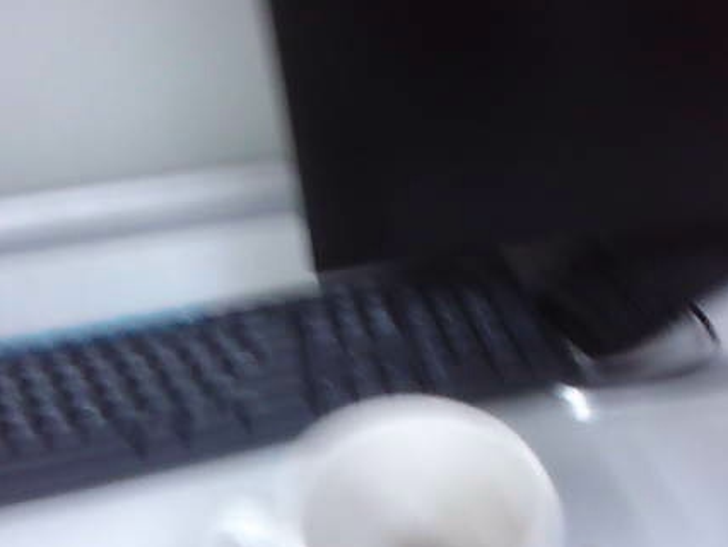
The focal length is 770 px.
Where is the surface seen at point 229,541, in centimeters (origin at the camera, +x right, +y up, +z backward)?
(-4.9, -9.7, -27.7)

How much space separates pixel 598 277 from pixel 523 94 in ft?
0.500

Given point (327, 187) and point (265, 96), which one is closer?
point (327, 187)

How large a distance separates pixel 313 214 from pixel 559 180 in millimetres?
129

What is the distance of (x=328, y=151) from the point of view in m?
0.381

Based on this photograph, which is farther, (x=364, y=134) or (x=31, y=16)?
(x=31, y=16)

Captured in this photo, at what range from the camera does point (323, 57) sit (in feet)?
1.172

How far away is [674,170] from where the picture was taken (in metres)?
0.412

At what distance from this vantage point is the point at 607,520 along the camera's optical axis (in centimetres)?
37.3

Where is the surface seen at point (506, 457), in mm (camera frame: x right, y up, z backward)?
(48, -62, -257)

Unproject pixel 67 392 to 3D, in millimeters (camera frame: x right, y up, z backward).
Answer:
(-172, -69, -450)

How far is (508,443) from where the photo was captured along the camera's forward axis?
25.6 cm

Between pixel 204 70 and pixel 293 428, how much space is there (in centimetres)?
21.5

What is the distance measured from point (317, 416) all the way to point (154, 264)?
0.546 ft

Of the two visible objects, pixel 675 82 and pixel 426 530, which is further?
pixel 675 82

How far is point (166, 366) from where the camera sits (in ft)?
1.507

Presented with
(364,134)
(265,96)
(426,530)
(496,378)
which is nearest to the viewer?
(426,530)

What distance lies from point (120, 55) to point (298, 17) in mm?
150

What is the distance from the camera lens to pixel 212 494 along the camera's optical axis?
410mm

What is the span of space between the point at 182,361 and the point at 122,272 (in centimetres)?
8.3

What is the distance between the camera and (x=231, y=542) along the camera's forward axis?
0.279m

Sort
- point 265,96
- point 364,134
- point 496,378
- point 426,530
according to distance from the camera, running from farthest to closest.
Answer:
point 265,96 → point 496,378 → point 364,134 → point 426,530

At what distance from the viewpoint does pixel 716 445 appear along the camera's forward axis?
40.7cm
